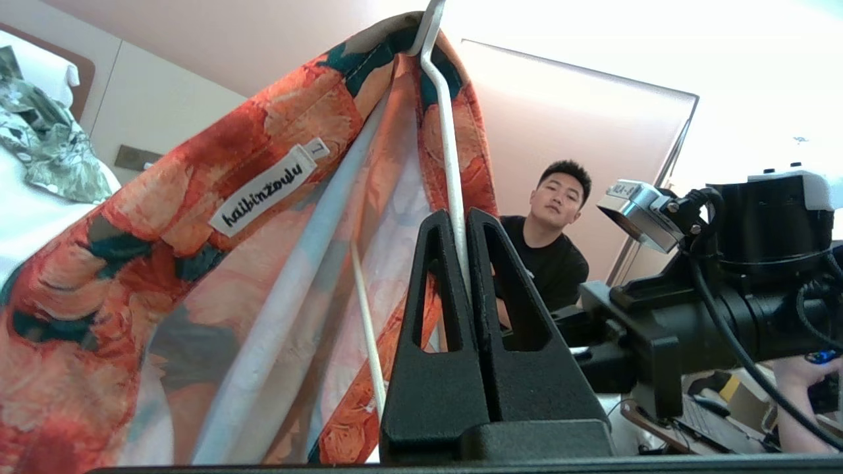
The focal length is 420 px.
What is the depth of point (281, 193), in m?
0.173
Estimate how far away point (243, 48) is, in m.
1.859
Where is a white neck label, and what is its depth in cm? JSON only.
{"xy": [267, 187], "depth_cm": 17.1}
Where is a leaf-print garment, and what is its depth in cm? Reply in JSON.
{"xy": [45, 152], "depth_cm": 77.0}
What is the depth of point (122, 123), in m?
1.631
